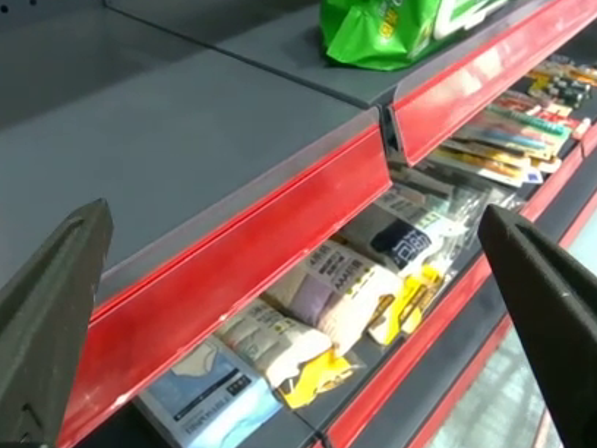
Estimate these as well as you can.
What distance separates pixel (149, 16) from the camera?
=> Roughly 41 centimetres from the viewpoint.
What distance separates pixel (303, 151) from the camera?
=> Roughly 25 centimetres from the viewpoint.
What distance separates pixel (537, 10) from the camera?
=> Roughly 42 centimetres from the viewpoint.
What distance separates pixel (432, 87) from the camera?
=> Roughly 32 centimetres from the viewpoint.
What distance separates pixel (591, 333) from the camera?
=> Roughly 9 centimetres from the viewpoint.
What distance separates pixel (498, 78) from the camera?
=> Roughly 38 centimetres from the viewpoint.
